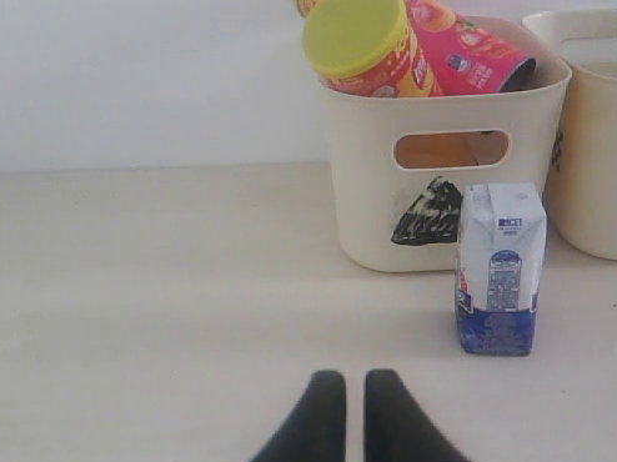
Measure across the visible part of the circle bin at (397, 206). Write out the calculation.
Actual span ≈ 17.8 cm
Edges: (336, 204), (563, 93)
Span in the image = √((563 - 336)² + (204 - 93)²) = 253 px
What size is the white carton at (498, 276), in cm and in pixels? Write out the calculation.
Actual span ≈ 10.8 cm
Edges: (492, 353), (506, 184)
Span in the image = √((506 - 492)² + (353 - 184)²) = 170 px
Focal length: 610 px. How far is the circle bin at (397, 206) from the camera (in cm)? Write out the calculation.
Distance from the camera = focal length × actual span / span in the image = 610 × 17.8 / 253 = 42.9 cm
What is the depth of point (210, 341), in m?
0.427
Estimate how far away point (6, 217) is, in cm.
60.3
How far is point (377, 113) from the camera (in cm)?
40.1
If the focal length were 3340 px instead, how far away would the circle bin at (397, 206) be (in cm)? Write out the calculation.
Distance from the camera = focal length × actual span / span in the image = 3340 × 17.8 / 253 = 235.0 cm
